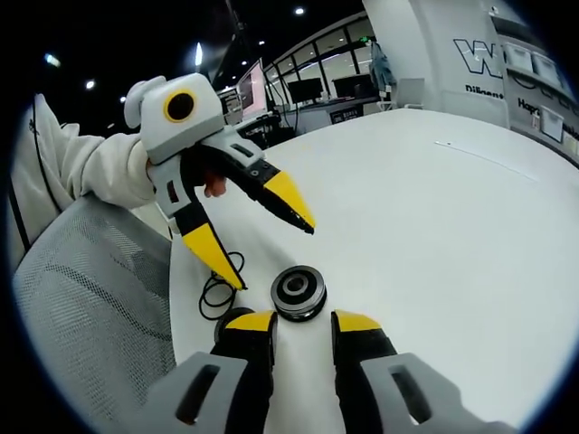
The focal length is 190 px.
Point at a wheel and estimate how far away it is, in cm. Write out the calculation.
Position in the image: (298, 295)
Edge pixels: (273, 302), (325, 285)
Size in pixels = sqrt((325 - 273)^2 + (302 - 285)^2) = 55 px
Physical size: about 4.0 cm
Distance from the camera = focal length * physical size / size in pixels = 190 * 4.0 / 55 = 13.8 cm
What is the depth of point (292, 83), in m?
2.06
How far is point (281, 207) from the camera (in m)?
0.14
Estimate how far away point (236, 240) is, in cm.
24.1
